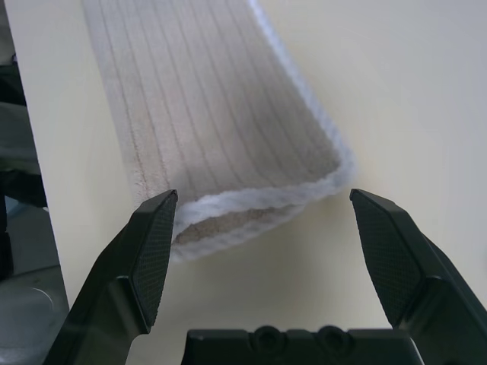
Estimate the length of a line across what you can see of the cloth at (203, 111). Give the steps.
True size ≈ 12.9 cm
Edges: (118, 134), (306, 85)
Size in the image = √((306 - 118)² + (134 - 85)²) = 194 px
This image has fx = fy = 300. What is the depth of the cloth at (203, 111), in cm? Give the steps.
Depth = focal length × true size / size in the image = 300 × 12.9 / 194 = 19.9 cm
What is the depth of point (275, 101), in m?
0.196
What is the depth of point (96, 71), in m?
0.222
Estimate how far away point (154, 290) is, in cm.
9.6
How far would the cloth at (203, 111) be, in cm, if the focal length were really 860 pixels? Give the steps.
Depth = focal length × true size / size in the image = 860 × 12.9 / 194 = 57.2 cm
